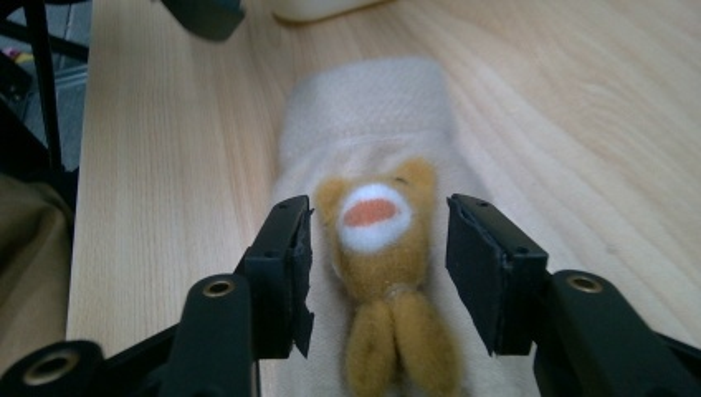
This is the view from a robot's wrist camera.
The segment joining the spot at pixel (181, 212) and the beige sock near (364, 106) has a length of 10.6 cm.
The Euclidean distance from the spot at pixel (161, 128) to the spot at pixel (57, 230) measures 9.4 cm.
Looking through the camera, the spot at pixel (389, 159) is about 13.7 cm away.
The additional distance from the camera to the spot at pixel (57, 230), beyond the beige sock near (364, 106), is 7.1 cm.
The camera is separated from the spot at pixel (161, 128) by 20.7 cm.
